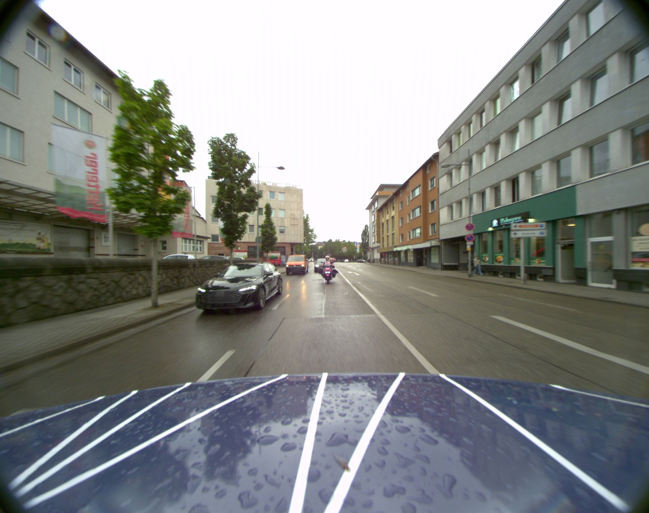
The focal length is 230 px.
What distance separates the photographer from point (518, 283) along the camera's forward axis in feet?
45.5

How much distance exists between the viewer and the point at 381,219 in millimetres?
52713

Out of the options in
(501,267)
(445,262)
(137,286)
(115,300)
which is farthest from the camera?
(445,262)

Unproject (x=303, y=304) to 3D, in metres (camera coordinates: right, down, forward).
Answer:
(-0.80, 1.63, 8.25)

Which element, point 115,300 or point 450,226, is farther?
point 450,226

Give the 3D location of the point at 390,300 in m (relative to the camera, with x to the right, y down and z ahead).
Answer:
(2.37, 1.52, 8.36)

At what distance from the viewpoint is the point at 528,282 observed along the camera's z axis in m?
14.3

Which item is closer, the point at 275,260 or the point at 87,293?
the point at 87,293

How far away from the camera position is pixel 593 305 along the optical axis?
8.24 m

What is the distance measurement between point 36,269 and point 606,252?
2203 centimetres

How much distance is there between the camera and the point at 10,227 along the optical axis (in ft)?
46.8

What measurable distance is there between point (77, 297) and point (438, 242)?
27495mm

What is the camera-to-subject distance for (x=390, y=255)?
47.2 metres

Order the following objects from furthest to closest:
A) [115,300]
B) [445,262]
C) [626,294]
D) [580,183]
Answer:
[445,262] → [580,183] → [626,294] → [115,300]

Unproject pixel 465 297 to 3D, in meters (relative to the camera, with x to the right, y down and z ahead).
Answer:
(5.55, 1.54, 9.04)

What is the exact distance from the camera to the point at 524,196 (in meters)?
14.5

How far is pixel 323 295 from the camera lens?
32.9 feet

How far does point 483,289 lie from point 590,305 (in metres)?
3.80

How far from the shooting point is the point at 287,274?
22421 millimetres

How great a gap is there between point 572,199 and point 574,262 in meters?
3.19

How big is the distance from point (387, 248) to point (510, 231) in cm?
2939

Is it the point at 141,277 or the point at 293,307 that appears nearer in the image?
the point at 293,307

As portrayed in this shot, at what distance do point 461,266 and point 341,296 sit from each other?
69.7 ft
